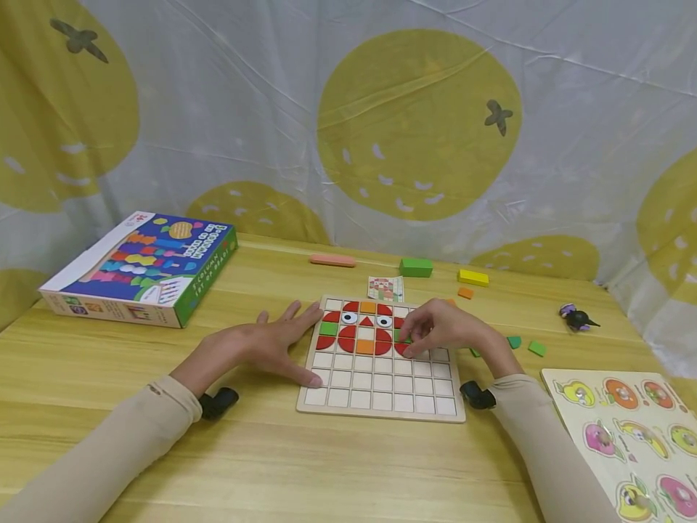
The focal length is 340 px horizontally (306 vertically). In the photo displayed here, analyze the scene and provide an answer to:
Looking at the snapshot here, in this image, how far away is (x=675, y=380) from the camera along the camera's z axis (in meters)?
0.512

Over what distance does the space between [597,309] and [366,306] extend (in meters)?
0.472

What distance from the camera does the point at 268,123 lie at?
0.556 m

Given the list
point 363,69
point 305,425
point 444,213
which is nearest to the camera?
point 305,425

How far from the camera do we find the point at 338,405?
0.451 metres

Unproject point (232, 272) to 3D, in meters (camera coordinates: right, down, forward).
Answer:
(-0.201, 0.021, 0.634)

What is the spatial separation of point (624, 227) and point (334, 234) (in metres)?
0.581

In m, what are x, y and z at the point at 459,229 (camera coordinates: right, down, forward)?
(0.222, -0.070, 0.664)

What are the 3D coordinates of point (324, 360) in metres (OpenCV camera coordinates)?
(-0.033, 0.160, 0.505)

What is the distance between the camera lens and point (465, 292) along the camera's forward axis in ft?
2.162

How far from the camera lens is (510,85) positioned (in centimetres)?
48.2

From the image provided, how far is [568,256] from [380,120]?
19.41 inches

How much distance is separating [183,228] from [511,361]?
57.8 centimetres

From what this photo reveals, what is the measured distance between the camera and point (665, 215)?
56.1 cm

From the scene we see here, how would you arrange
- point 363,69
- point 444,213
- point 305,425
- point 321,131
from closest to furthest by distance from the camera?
1. point 305,425
2. point 363,69
3. point 321,131
4. point 444,213

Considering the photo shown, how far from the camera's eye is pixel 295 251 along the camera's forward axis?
2.302 ft

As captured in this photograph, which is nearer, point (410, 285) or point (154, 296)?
point (154, 296)

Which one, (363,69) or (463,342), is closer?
(463,342)

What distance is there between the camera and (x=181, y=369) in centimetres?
38.7

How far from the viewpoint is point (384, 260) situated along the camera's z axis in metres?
0.710

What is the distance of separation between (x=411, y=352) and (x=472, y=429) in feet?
0.455

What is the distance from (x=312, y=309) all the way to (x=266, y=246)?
20.5 centimetres

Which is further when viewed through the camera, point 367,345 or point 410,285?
point 410,285
